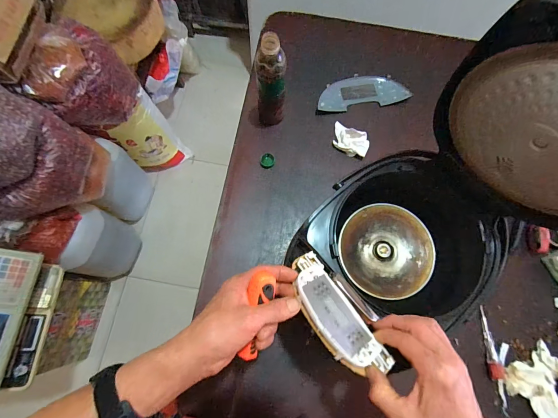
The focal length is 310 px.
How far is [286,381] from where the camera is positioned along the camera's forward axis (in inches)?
21.32

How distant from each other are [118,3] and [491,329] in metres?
1.524

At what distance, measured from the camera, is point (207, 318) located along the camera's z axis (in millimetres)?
318

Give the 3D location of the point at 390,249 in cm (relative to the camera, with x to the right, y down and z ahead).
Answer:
(20.9, 7.6, 57.6)

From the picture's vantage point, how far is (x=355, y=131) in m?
0.669

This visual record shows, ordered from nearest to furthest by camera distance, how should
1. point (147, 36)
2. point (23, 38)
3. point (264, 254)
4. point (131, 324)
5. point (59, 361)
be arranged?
point (264, 254) < point (23, 38) < point (59, 361) < point (147, 36) < point (131, 324)

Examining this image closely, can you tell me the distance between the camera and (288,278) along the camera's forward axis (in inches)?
15.26

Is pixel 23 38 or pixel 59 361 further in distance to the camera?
pixel 59 361

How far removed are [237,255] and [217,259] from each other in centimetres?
4.0

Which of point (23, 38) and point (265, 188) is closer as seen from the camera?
point (265, 188)

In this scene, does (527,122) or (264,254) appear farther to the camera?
(264,254)

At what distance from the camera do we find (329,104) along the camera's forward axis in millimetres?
719

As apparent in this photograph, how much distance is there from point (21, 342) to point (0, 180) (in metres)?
0.415

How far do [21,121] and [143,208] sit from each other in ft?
2.261

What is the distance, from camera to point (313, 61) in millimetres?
793

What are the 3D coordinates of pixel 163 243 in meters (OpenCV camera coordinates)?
(-0.541, 0.161, 1.438)

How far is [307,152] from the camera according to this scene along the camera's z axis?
69.7cm

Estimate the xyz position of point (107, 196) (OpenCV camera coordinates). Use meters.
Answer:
(-0.607, -0.045, 1.083)

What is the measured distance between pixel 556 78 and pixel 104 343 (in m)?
1.518

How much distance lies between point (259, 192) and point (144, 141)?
2.600ft

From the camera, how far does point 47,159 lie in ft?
2.641

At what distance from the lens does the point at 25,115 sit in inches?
29.43

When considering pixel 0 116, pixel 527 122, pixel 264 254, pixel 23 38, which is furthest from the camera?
pixel 23 38
